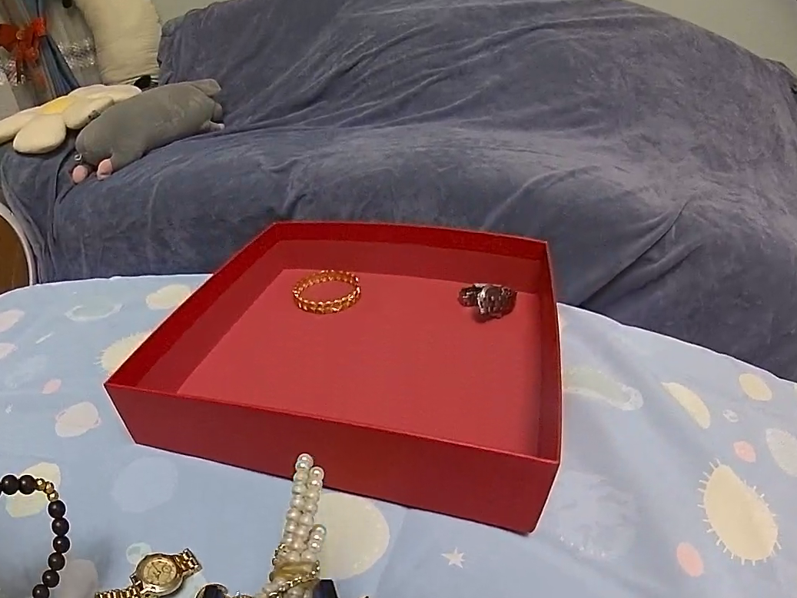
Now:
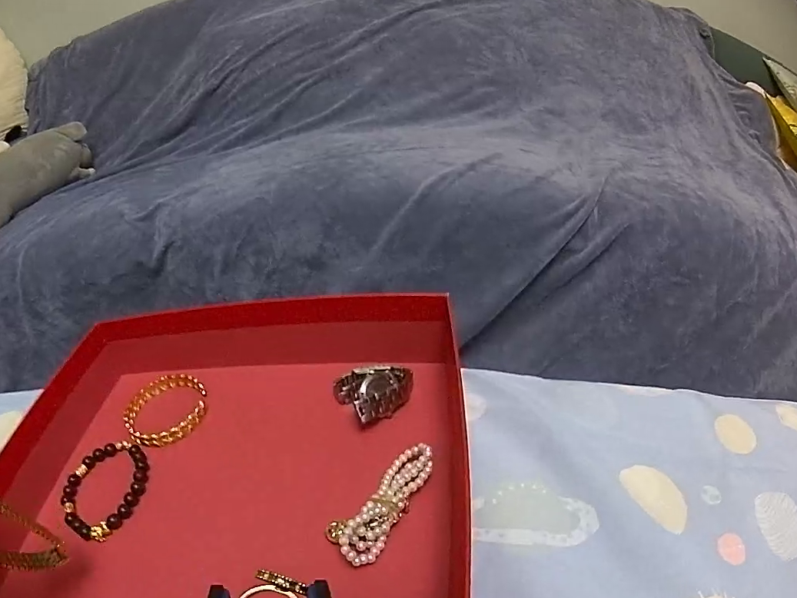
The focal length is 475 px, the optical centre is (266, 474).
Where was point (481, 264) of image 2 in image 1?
[570, 257]
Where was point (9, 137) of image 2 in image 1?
[140, 84]
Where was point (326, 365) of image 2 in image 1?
[451, 281]
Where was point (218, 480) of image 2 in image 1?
[372, 335]
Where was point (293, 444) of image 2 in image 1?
[428, 322]
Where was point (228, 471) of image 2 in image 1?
[380, 331]
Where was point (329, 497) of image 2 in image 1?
[456, 354]
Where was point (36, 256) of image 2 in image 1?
[170, 189]
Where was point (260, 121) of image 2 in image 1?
[386, 105]
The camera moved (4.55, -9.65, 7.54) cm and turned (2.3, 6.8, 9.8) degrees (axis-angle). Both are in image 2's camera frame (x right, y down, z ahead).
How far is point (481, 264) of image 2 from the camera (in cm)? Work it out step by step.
In image 1: (570, 257)
Lens distortion: too large to triangulate
Depth ≈ 57.4 cm
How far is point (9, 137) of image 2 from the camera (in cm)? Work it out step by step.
In image 1: (140, 84)
Lens distortion: too large to triangulate
Depth ≈ 116.2 cm
